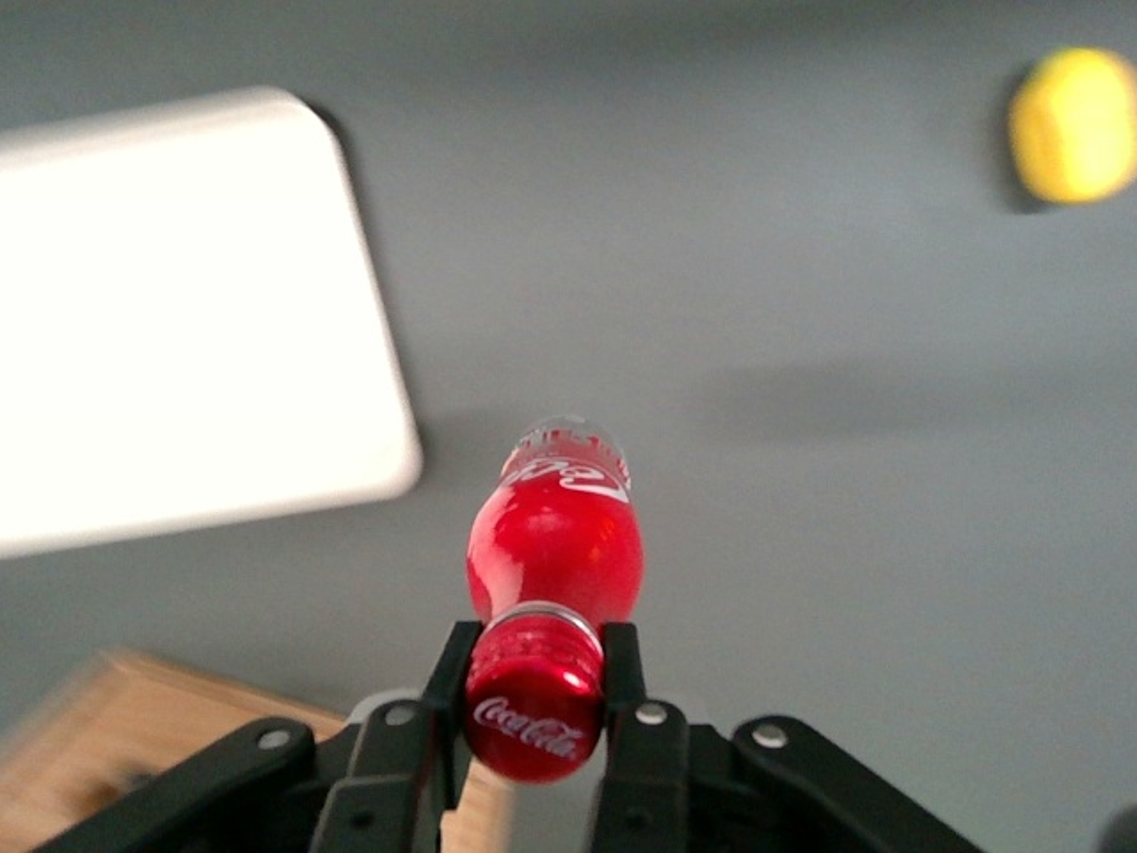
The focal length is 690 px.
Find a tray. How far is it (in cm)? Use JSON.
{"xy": [269, 356], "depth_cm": 46.1}
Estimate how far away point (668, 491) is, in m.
0.495
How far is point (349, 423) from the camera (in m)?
0.476
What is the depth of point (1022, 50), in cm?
40.1
